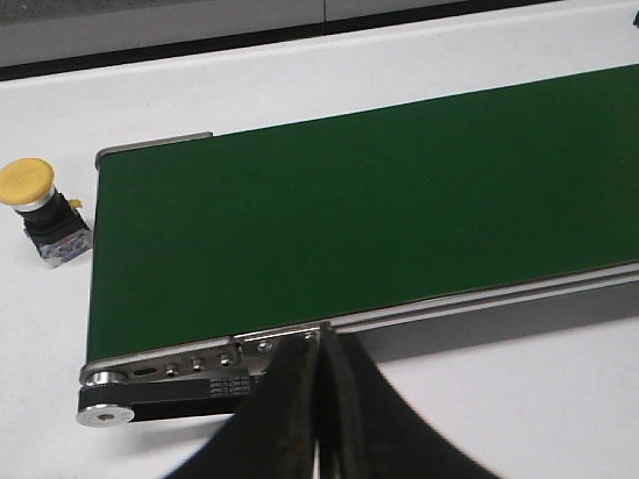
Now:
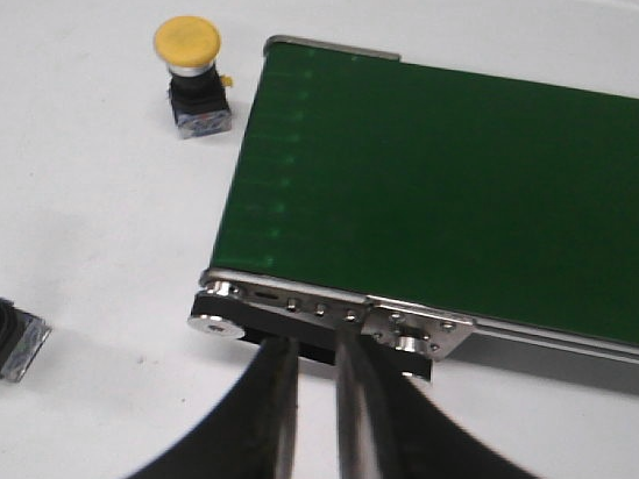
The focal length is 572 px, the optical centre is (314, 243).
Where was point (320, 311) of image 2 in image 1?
[196, 365]
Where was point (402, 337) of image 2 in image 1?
hidden
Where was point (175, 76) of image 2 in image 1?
[22, 214]
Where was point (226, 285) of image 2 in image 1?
[104, 374]
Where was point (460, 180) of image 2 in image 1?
[287, 214]
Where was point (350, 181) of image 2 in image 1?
[194, 247]
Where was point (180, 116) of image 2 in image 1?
[43, 248]
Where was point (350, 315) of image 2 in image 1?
[224, 359]
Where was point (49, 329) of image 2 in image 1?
out of view
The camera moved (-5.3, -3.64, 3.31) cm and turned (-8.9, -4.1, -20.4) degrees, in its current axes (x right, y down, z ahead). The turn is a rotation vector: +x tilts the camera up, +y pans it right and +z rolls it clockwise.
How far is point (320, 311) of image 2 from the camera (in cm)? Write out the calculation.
In image 1: (196, 365)
Lens distortion: small
Corrected for the turn = (196, 365) rotated by (8.9, 4.1, 20.4) degrees = (220, 235)
Parallax in x = 220 - 320 = -100 px
Pixels from centre = 220 - 314 = -94 px
Depth = (focal length * move right - pixels from centre * move ahead) / parallax = (572 * (-5.3) - (-94) * 3.31) / (-100) = (-3031.6 - (-311.14)) / (-100) = -2720.46 / (-100) = 27.2 cm
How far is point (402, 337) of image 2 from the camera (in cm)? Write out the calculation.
In image 1: hidden, so can't triangulate
Estimated depth ≈ 28.9 cm
